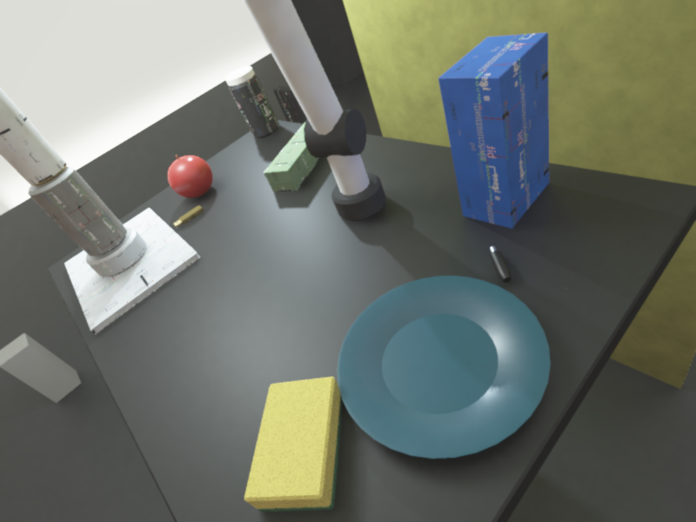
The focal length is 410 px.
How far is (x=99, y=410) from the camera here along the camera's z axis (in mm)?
1674

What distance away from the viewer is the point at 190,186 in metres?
0.731

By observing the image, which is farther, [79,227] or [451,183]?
[79,227]

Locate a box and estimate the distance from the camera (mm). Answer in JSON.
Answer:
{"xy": [499, 125], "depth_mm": 376}

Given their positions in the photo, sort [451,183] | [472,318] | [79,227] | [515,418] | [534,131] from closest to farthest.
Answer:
[515,418] → [472,318] → [534,131] → [451,183] → [79,227]

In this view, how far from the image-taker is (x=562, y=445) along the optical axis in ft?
3.457

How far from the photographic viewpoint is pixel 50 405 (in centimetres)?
179.0

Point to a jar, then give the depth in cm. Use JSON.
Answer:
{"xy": [252, 102], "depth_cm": 82.9}

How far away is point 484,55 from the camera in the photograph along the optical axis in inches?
15.34

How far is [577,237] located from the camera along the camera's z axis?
0.415 meters

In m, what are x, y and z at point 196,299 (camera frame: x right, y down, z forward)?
(-0.200, 0.051, 0.545)

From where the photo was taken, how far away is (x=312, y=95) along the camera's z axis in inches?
17.46

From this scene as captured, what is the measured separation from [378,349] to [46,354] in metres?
1.890

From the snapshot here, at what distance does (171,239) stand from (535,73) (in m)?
0.554

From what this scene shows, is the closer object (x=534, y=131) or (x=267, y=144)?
(x=534, y=131)

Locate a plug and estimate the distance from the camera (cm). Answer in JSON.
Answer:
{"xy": [500, 264], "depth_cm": 40.6}

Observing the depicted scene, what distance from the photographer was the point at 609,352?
34.0cm

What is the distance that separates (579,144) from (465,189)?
0.510m

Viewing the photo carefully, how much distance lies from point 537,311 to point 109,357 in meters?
0.495

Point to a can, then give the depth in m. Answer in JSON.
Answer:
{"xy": [79, 212], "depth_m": 0.579}

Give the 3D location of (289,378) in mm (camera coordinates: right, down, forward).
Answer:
(-57, 114, 404)
